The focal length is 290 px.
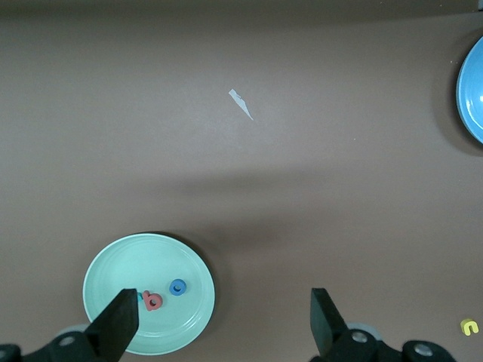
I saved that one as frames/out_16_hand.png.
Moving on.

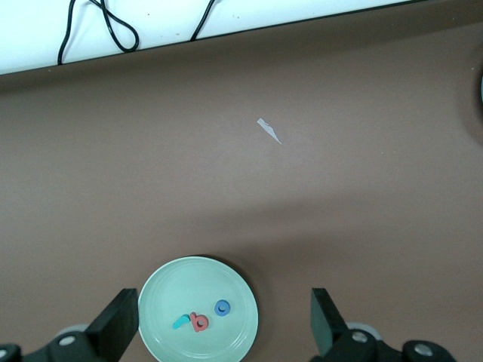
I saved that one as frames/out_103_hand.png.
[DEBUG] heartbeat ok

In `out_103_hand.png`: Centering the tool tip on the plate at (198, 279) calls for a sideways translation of 2.6 inches to the left.
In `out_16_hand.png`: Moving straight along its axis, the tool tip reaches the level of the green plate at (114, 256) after 11.0 inches.
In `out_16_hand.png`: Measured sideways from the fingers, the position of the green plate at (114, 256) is 7.5 inches to the left.
